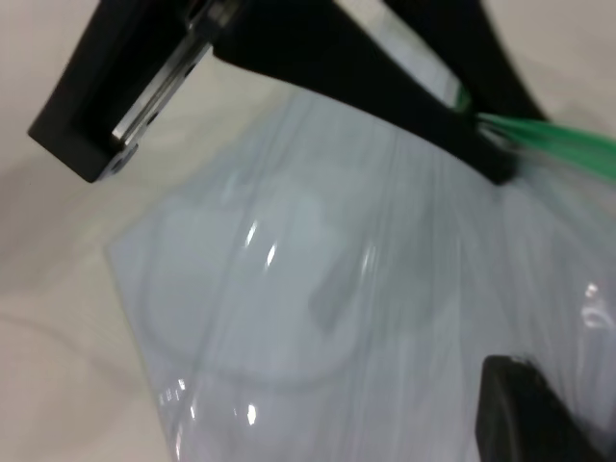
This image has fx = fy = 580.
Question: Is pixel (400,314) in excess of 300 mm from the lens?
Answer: no

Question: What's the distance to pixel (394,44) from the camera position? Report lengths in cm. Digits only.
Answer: 30.1

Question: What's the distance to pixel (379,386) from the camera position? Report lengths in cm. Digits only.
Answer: 22.4

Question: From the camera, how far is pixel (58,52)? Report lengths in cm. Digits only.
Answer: 44.9

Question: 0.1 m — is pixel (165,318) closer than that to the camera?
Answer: no

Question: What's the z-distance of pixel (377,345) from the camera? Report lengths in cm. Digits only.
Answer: 23.0

